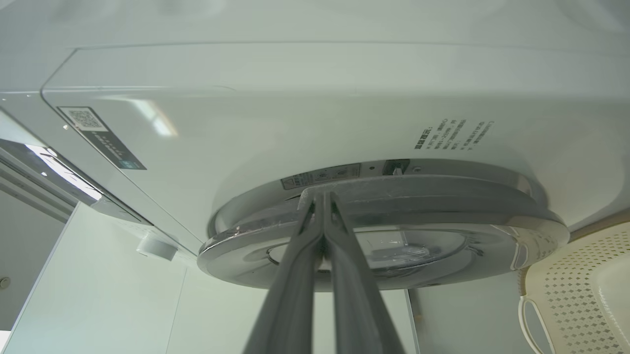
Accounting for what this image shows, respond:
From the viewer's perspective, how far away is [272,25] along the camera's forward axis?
0.138 metres

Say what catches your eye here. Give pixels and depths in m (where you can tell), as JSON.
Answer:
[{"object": "basket", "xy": [580, 295], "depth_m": 0.364}, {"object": "washing machine door", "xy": [443, 231]}]

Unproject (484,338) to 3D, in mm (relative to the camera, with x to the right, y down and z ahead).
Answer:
(462, 442, 638)

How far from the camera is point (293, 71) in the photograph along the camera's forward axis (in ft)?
0.408

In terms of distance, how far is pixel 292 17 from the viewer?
138 millimetres

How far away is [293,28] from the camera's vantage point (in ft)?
0.452

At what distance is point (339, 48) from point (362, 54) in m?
0.013

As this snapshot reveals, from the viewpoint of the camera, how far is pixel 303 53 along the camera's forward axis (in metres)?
0.130

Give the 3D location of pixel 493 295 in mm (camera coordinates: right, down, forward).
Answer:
(478, 319, 631)

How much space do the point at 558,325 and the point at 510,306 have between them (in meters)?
0.200

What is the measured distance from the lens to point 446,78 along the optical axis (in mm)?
123

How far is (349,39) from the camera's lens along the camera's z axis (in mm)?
135

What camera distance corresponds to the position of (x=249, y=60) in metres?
0.127

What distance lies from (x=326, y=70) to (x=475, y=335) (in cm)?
88.1
